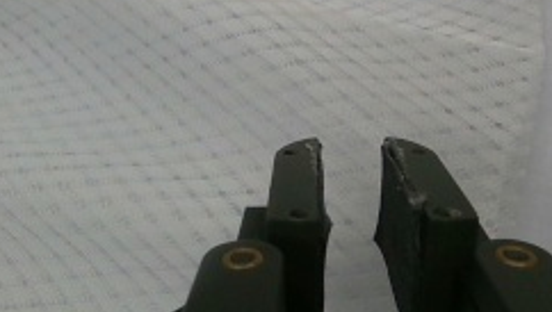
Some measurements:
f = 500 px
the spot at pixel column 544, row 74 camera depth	0.141 meters
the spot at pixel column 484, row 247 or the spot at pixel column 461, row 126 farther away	the spot at pixel column 461, row 126
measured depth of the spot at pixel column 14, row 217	0.161 meters
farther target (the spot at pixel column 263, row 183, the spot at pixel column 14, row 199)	the spot at pixel column 14, row 199
